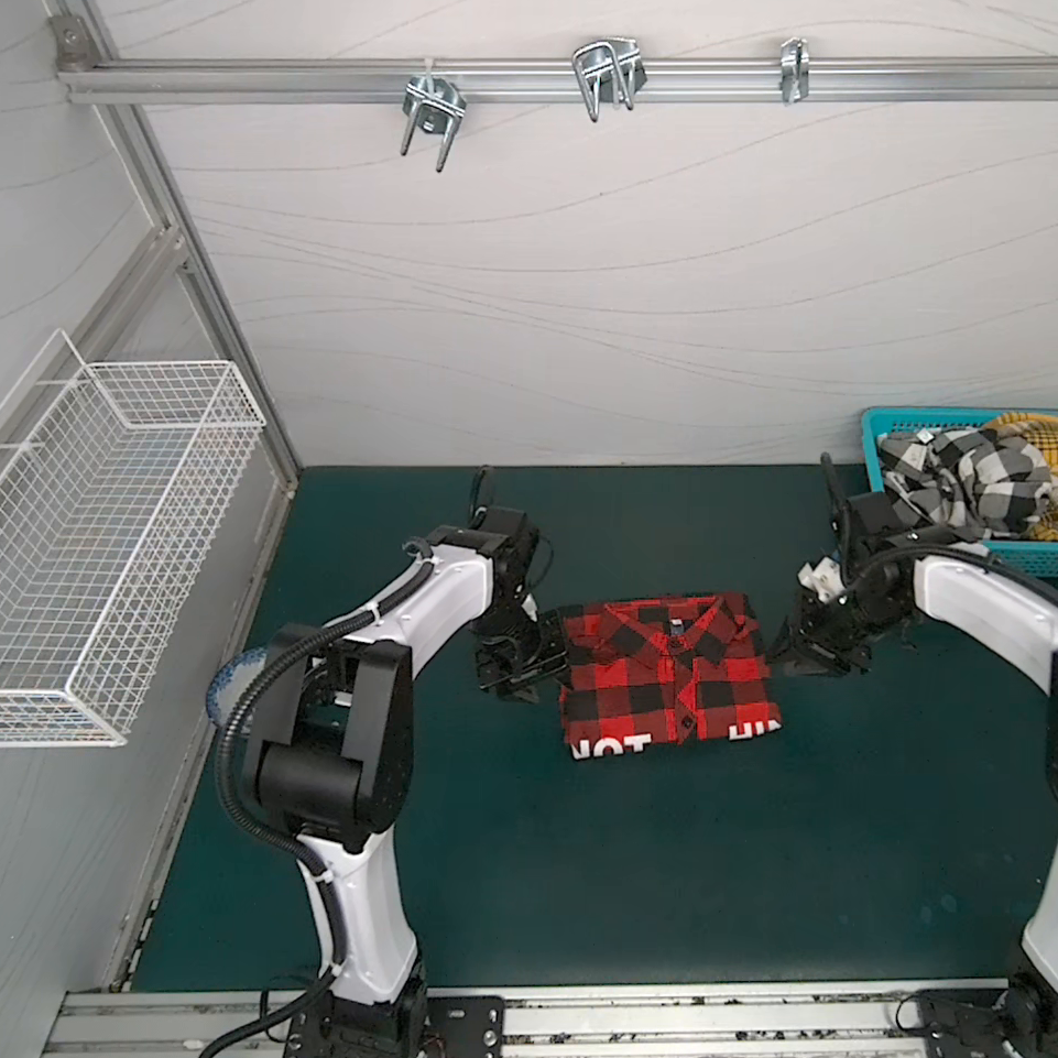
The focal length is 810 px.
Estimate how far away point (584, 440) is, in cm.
119.9
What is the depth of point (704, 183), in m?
0.93
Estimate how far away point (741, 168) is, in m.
0.91
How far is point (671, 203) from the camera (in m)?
0.94
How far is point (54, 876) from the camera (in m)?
0.76
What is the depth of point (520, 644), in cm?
82.5
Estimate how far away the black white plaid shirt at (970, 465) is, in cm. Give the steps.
Opposite edges: (945, 500), (995, 430)
Physical size ~ 11.8 cm
Apparent size = sqrt((995 - 945)**2 + (500 - 430)**2) = 86 px
Depth = focal length * physical size / apparent size = 810 * 11.8 / 86 = 111.1 cm
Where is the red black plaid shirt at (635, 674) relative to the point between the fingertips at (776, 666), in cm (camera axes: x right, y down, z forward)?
-16.4, 1.3, 2.3
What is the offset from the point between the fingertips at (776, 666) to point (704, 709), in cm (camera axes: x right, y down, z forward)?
-8.4, 4.9, -0.2
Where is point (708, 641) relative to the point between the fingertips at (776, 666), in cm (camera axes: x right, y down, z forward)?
-7.4, -2.1, 6.9
